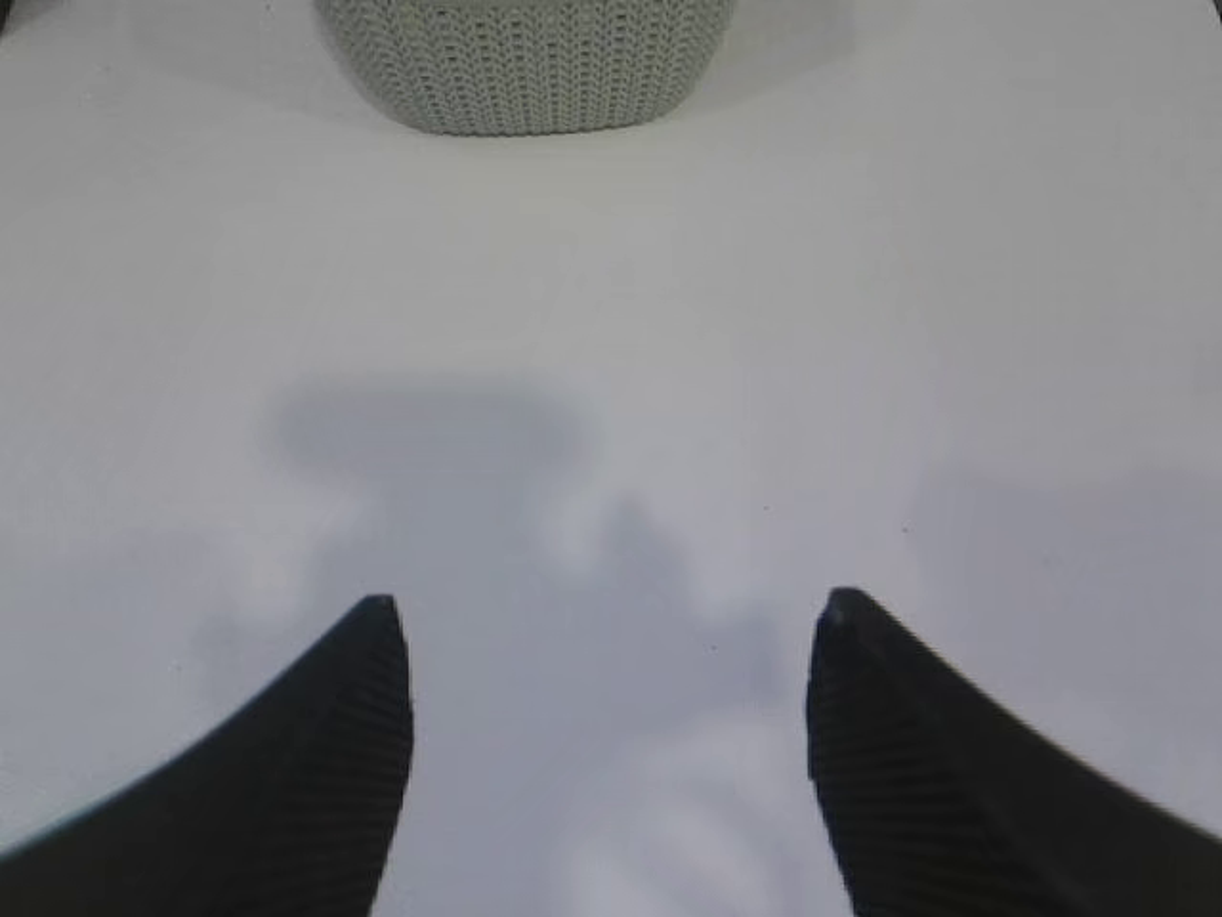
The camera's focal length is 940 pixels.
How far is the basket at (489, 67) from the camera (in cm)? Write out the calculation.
Physical size ≈ 12.1 cm
Edges: (354, 67), (705, 67)
Apparent size = 705 - 354 = 351 px
Distance = focal length × physical size / apparent size = 940 × 12.1 / 351 = 32.4 cm
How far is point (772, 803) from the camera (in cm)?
25.9
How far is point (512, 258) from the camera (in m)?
0.328
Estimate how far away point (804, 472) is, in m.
0.298
